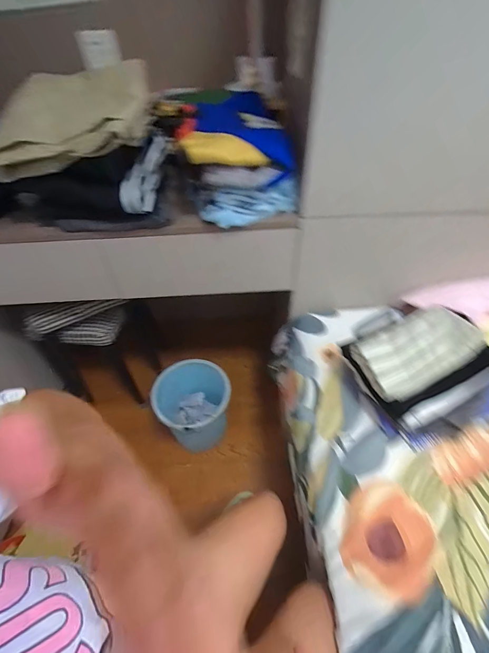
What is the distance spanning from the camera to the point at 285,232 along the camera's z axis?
2.321 feet

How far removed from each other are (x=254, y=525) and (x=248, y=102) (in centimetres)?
94.6

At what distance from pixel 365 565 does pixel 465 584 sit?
13.5 cm

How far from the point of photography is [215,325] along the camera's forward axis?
1.383 m

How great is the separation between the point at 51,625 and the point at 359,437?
21.01 inches

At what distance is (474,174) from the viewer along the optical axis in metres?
0.643

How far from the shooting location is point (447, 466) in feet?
1.834

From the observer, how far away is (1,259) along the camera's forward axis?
0.719m

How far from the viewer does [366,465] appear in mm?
576

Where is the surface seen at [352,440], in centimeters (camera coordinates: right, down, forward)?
(20.6, 21.7, 59.7)

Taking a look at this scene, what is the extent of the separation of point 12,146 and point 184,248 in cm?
35.3

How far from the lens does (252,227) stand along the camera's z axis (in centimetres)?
68.4

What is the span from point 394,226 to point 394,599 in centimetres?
68.5

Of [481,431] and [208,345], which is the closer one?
[481,431]

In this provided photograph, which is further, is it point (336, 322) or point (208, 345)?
point (208, 345)

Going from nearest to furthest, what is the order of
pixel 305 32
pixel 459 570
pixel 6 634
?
pixel 6 634
pixel 459 570
pixel 305 32

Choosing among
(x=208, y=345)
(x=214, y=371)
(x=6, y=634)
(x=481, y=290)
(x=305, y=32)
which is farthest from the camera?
(x=208, y=345)

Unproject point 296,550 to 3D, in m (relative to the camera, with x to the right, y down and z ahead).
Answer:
(0.136, 0.583, 0.813)

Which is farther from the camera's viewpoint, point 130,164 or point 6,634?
point 130,164

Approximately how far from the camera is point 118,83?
1.932ft

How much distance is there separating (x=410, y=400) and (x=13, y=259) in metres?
0.898

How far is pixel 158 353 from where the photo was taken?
1.419 metres

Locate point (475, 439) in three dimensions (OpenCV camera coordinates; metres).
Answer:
(0.429, 0.210, 0.582)
